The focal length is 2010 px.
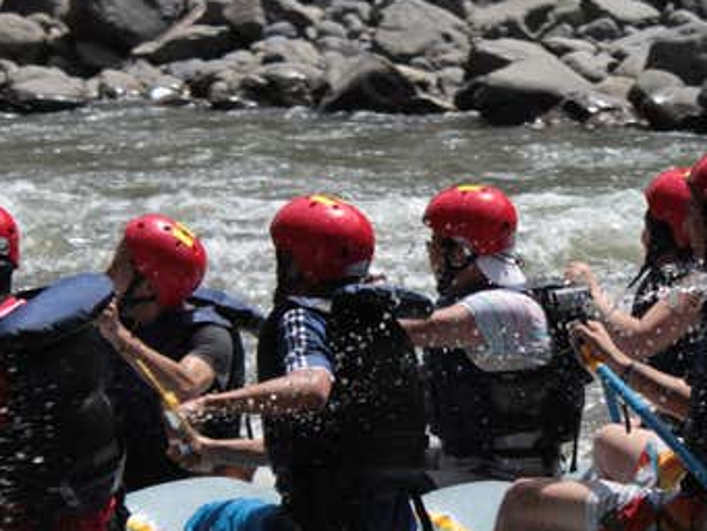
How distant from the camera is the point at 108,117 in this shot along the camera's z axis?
1436 centimetres

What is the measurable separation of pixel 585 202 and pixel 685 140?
2033 millimetres

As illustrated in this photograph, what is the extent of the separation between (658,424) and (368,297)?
77 centimetres

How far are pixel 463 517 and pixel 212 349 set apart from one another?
0.90m

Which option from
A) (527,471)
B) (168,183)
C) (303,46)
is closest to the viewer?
(527,471)

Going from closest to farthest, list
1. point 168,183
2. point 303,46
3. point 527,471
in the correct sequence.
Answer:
point 527,471
point 168,183
point 303,46

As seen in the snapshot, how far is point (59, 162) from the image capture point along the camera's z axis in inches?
505

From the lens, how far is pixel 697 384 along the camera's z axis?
15.3 ft

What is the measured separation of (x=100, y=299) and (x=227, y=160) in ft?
26.6

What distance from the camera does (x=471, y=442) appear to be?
5550 mm

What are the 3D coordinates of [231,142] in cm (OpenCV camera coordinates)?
(-81, -82, 1344)

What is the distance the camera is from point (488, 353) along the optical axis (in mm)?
5238

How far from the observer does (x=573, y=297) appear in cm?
528

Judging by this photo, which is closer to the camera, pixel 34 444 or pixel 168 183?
pixel 34 444

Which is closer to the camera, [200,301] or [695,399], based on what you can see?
[695,399]

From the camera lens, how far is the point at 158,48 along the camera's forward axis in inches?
613

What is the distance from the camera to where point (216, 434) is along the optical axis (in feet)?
20.1

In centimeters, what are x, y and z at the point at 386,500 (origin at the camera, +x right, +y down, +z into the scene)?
(8, 56, 479)

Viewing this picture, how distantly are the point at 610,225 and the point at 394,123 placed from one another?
11.2 ft

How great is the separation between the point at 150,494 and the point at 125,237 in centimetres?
74

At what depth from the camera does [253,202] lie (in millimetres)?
11647

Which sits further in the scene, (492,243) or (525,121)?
(525,121)

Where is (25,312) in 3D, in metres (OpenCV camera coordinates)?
(-0.76, 0.11, 4.68)
